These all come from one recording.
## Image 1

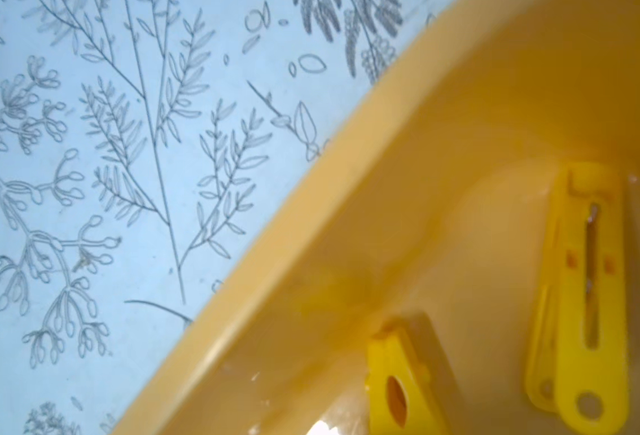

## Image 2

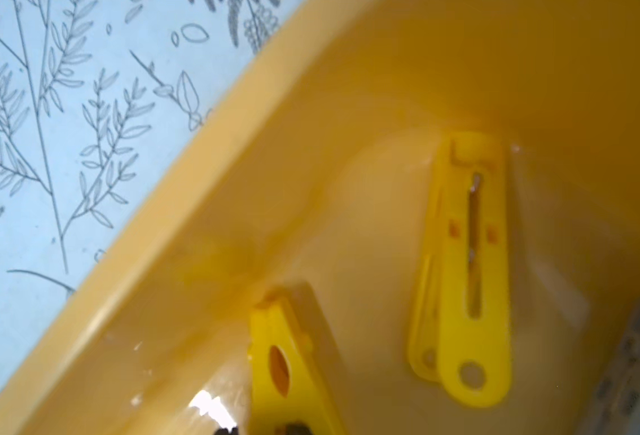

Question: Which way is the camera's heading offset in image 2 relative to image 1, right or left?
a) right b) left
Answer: a

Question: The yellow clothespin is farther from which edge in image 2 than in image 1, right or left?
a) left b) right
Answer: b

